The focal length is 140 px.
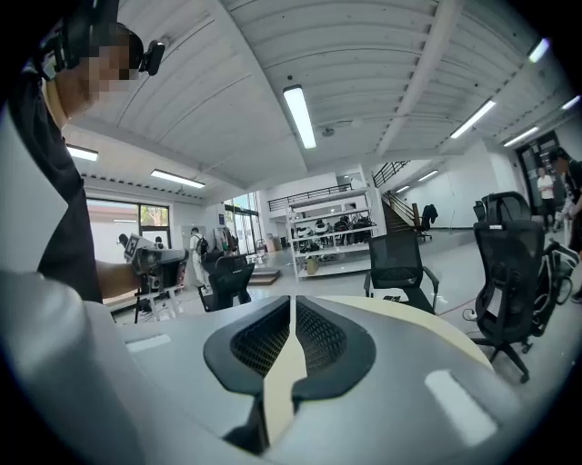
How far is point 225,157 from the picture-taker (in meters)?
2.440

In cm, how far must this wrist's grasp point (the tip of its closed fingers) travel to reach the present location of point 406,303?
127.3

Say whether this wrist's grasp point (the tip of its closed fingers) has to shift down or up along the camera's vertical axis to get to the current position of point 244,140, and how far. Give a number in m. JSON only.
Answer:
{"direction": "up", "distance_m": 1.612}

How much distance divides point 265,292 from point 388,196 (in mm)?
6109

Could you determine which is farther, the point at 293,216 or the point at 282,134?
the point at 293,216

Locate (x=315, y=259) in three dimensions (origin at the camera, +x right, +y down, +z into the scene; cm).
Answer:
(51.8, 71.6, 313.6)

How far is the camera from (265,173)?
11.799 feet

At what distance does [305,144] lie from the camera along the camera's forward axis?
2.005 m

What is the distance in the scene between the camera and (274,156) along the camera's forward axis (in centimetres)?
282.9

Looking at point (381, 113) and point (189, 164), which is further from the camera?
point (189, 164)

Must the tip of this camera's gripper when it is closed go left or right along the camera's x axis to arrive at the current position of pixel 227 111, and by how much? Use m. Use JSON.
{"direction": "left", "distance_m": 0.870}

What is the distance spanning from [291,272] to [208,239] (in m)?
3.197

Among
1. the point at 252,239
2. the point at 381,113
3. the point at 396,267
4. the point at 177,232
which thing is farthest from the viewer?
the point at 252,239

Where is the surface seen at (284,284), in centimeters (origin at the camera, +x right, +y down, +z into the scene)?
(-20.5, 130.2, 303.8)

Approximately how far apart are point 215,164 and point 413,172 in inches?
227.14

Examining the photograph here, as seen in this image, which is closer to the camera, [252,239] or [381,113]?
[381,113]

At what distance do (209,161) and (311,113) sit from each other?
2171 millimetres

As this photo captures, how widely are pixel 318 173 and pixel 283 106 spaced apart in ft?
7.225

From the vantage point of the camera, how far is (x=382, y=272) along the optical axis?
1.144 meters

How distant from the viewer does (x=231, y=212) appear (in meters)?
5.019

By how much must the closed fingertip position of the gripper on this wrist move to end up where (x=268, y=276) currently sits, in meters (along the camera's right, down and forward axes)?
(-0.643, 1.228, 3.410)

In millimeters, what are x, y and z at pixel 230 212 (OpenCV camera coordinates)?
(-2416, -615, 4999)

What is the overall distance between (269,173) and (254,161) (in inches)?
29.95

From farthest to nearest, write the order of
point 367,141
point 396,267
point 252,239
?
point 252,239 → point 367,141 → point 396,267

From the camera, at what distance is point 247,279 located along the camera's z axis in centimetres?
149.4

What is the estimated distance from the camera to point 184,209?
369.7cm

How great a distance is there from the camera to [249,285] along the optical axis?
128.64 inches
